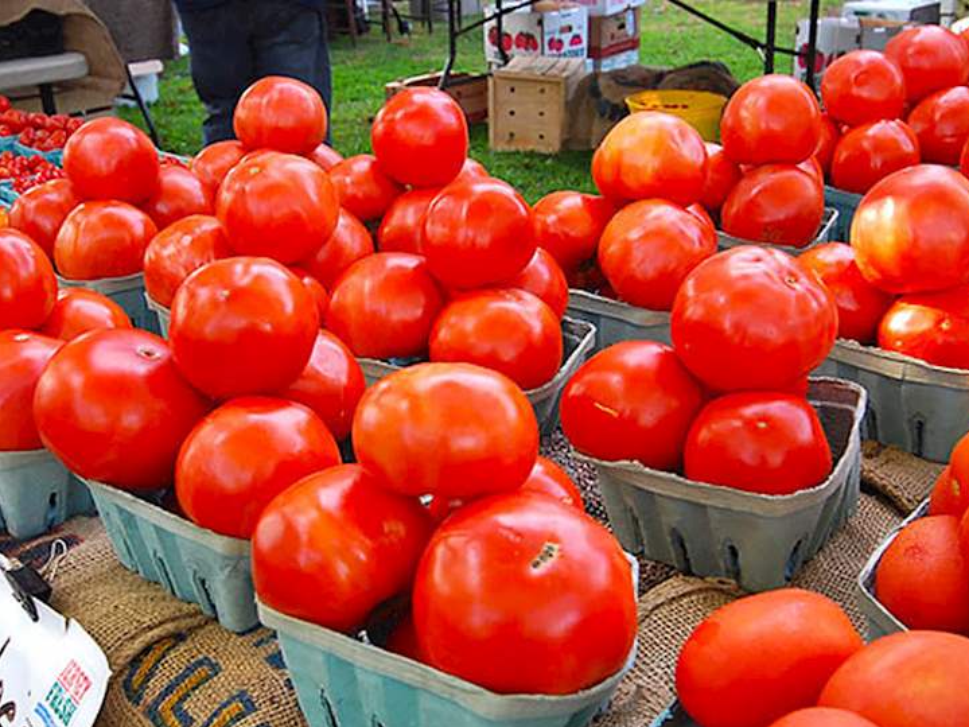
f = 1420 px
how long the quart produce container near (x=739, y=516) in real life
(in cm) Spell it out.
Thirteen centimetres.
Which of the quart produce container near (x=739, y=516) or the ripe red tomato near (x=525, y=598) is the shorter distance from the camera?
The ripe red tomato.
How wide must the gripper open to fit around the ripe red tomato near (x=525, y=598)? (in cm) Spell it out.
Nine centimetres.
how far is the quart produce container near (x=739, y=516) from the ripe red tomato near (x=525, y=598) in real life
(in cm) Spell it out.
Twenty-one centimetres.
